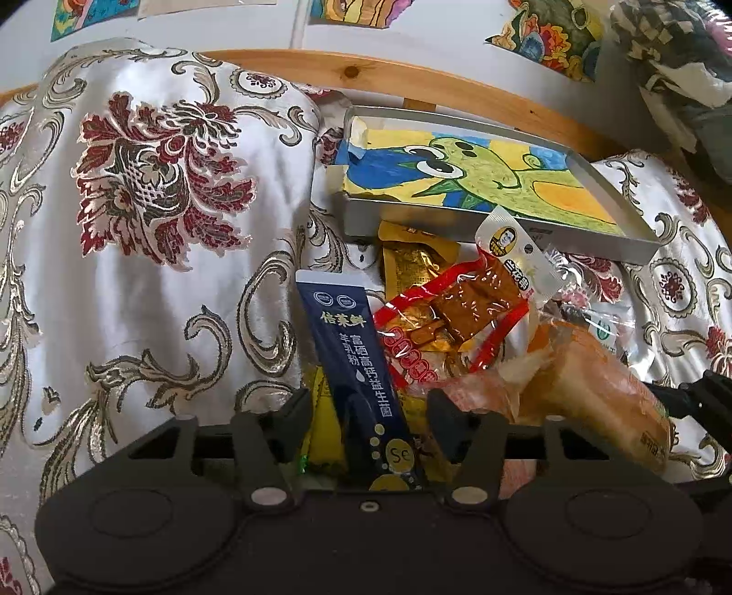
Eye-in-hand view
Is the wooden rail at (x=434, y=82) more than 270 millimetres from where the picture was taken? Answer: Yes.
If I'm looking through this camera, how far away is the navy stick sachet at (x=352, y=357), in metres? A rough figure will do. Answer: Around 0.17 metres.
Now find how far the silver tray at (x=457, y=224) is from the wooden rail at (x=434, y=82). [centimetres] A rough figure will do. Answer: Around 30 centimetres.
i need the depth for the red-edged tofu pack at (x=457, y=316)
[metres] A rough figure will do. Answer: Around 0.22 metres.
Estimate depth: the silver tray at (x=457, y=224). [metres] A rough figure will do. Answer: Around 0.25 metres.
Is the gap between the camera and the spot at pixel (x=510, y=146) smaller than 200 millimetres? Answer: No.
